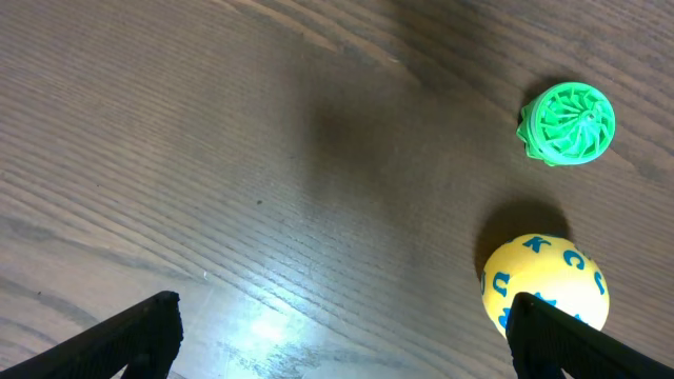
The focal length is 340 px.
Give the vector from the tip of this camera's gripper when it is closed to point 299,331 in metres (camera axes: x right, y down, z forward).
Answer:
(-0.026, 0.062, 0.137)

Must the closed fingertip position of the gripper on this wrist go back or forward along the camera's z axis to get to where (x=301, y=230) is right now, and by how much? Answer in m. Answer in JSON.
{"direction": "forward", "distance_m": 0.139}

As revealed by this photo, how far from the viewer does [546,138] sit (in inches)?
8.42

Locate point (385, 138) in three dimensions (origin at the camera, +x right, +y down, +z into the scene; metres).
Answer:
(0.032, -0.036, 0.235)

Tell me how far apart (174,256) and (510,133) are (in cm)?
24.6

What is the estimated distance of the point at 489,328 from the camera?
23.3 centimetres

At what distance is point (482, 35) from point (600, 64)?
0.277 feet

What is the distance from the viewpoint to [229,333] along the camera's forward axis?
0.233m

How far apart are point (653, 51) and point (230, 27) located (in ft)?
0.964

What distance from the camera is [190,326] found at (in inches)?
9.17

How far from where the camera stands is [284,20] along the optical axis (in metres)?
0.236

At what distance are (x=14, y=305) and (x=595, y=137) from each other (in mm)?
399

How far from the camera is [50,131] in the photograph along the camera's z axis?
0.235 meters

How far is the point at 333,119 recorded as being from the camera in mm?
235

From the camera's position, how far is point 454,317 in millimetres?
233

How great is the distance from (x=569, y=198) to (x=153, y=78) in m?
0.299

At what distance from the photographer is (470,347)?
232 millimetres

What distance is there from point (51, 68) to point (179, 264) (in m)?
0.164

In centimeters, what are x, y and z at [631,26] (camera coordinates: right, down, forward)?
(20.2, -11.4, 23.5)

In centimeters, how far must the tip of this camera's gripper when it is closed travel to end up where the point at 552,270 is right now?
13.7

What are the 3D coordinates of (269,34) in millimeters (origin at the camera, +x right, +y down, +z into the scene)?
(-49, -108, 236)

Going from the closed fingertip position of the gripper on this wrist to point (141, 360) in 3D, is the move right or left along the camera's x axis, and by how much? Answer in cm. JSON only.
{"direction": "left", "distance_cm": 4.9}
